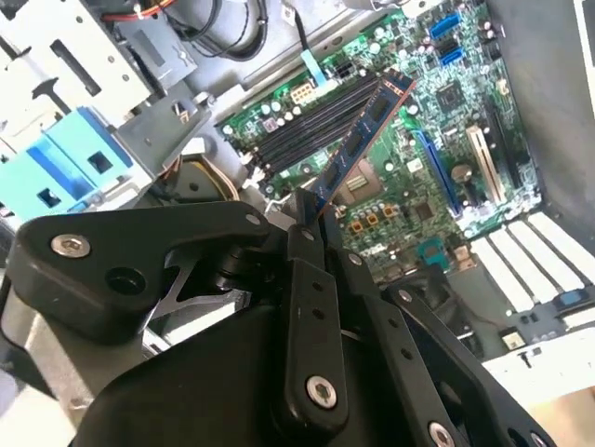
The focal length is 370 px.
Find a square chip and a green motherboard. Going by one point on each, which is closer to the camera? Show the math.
Square chip: at (451, 98), depth: about 32.8 cm
Green motherboard: at (405, 216), depth: about 39.2 cm
Comparison: 32.8 < 39.2
Closer: square chip
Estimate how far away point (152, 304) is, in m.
0.07
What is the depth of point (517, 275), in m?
0.34
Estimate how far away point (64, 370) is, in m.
0.06
